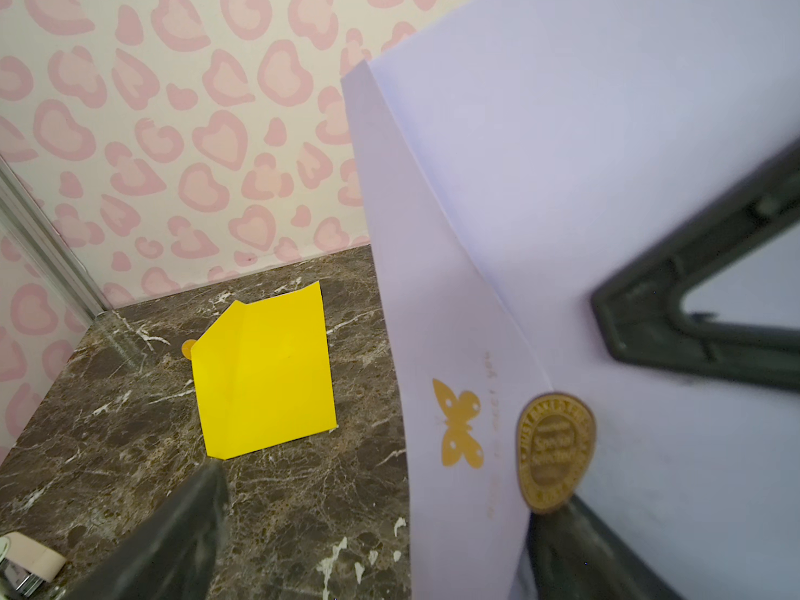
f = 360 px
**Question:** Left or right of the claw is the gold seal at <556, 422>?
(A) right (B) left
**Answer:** A

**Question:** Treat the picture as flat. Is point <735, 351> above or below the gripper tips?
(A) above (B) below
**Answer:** A

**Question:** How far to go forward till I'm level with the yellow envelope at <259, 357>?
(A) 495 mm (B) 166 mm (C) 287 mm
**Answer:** C

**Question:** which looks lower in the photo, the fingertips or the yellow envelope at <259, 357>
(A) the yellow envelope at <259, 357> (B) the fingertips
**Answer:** B

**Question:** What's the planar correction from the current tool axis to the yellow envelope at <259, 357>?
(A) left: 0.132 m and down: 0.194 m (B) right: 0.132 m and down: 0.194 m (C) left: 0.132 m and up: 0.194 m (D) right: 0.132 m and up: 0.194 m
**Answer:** A

